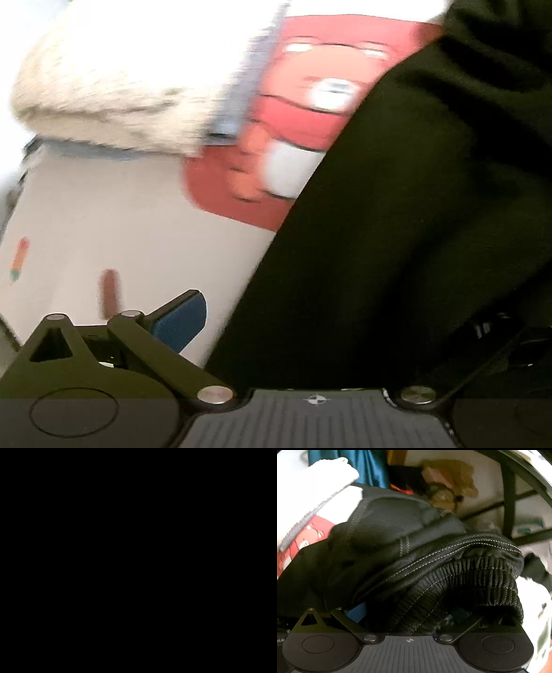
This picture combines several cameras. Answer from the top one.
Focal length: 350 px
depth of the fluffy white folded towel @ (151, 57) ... 22 cm
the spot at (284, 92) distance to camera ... 25 cm
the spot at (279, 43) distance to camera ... 26 cm
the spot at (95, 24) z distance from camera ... 25 cm
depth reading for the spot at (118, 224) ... 26 cm
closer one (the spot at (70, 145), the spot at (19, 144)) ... The spot at (70, 145)
